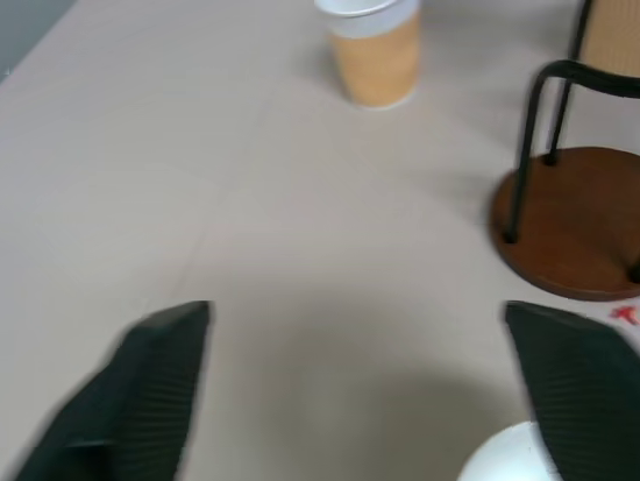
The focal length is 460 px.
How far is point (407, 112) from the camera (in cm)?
35.0
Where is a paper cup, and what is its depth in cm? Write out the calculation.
Pixel: (372, 32)
Edges: (335, 54), (418, 54)
Size in pixels = 418 − 335 = 83 px
Physical size ≈ 5.9 cm
Distance = focal length × physical size / size in pixels = 460 × 5.9 / 83 = 32.7 cm
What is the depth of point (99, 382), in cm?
6.7
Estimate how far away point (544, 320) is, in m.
0.089
